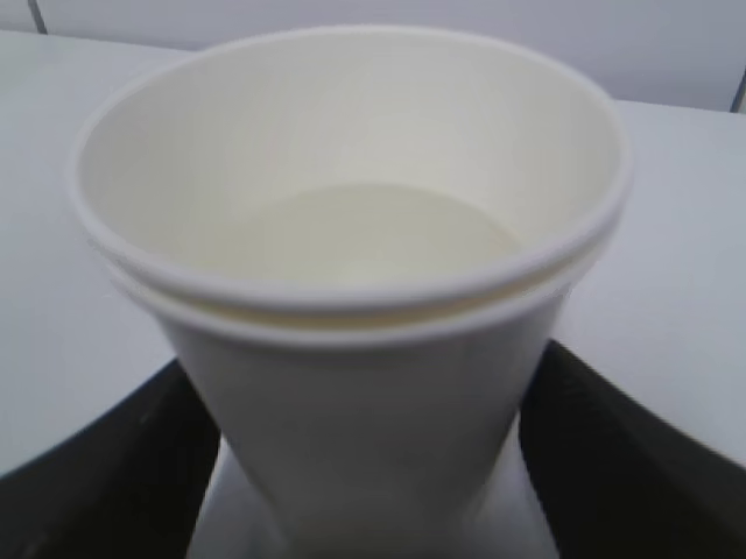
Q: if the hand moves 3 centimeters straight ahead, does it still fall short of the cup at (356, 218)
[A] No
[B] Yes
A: A
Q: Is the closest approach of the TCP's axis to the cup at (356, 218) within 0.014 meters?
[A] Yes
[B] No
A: B
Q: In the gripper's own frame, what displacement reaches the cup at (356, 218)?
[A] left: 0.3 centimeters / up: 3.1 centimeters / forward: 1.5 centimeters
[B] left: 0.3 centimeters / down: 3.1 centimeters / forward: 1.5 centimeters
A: A
